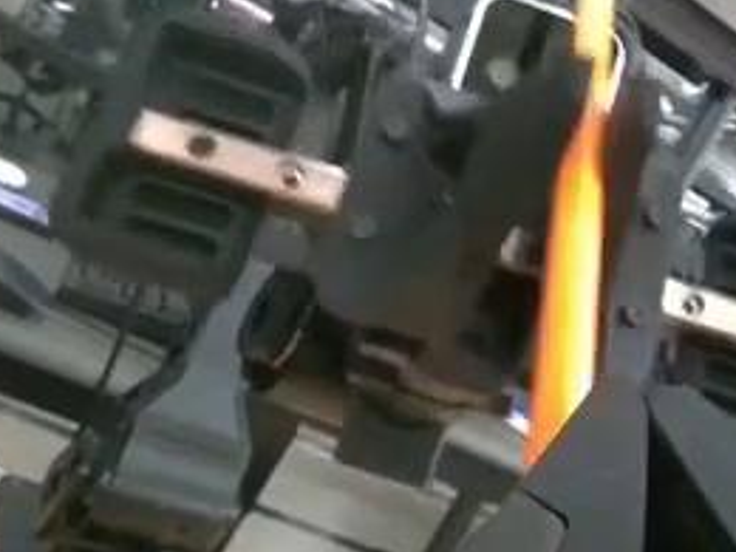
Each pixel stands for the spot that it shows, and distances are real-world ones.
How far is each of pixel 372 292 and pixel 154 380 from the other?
0.359 meters

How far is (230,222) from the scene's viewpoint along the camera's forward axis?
0.206 m

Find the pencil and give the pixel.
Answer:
[570, 264]

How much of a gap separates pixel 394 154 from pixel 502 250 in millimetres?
35

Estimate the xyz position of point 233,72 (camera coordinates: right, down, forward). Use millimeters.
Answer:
(-28, -45, 209)

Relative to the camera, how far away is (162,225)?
0.206m

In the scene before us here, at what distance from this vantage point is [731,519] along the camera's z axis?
0.218 feet

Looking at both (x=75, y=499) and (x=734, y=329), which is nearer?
(x=734, y=329)

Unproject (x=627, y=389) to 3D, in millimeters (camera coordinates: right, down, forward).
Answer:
(28, 12, 98)

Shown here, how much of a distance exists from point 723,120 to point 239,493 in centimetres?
336.8

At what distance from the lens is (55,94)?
3.435 m

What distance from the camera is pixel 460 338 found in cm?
20.1

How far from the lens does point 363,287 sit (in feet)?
0.668

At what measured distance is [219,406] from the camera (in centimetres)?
50.9

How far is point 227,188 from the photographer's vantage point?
8.08 inches

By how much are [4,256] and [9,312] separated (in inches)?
1.86
